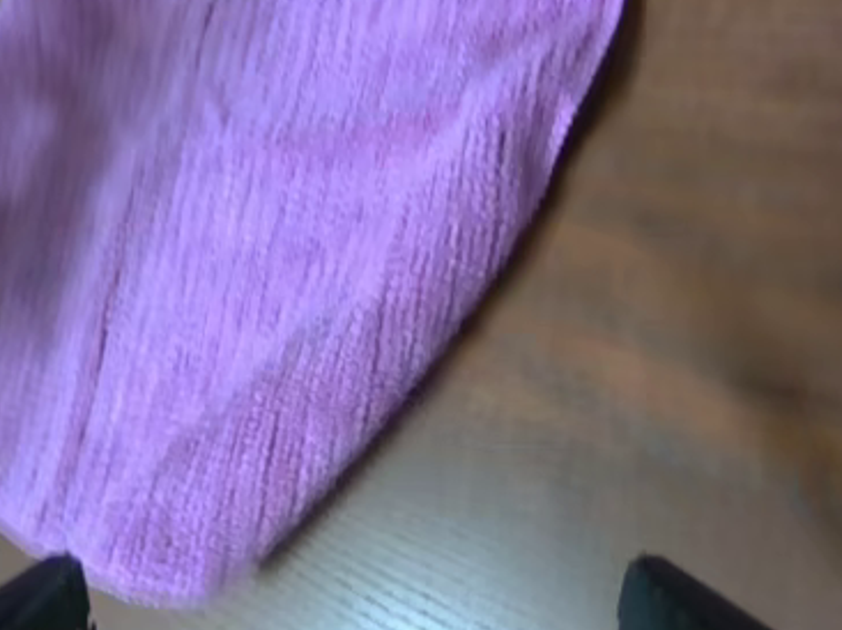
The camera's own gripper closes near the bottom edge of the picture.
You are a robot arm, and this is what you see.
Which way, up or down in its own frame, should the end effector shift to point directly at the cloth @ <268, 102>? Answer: Up.
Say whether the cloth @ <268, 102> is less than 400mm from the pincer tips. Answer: Yes.
